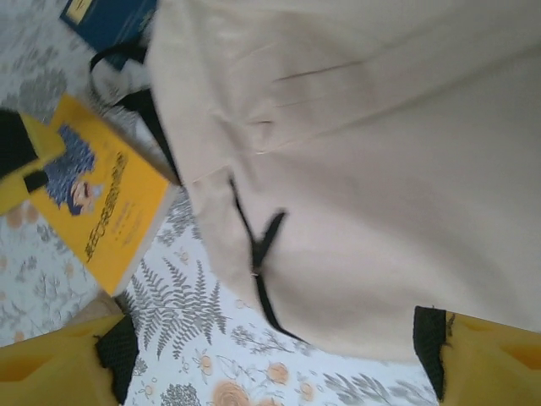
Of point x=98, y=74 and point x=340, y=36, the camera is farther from point x=98, y=74.
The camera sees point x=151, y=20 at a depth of 0.36 metres.
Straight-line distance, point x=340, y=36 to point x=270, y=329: 0.23 metres.
